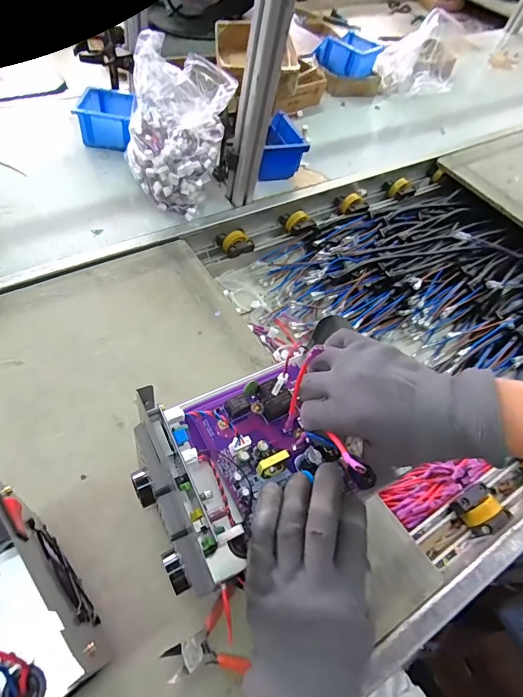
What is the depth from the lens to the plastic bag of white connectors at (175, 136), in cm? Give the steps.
Edge pixels: (193, 53), (157, 206)
Actual size parallel to the image plane ≈ 26.1 cm
Size in pixels = √((193 − 157)² + (206 − 53)²) = 157 px
Focal length ≈ 400 px
Depth = focal length × actual size ÷ size in pixels = 400 × 26.1 ÷ 157 = 66.5 cm
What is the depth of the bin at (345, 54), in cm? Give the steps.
Edge pixels: (317, 46), (373, 72)
Actual size parallel to the image plane ≈ 16.2 cm
Size in pixels = √((373 − 317)² + (72 − 46)²) = 62 px
Depth = focal length × actual size ÷ size in pixels = 400 × 16.2 ÷ 62 = 104.5 cm
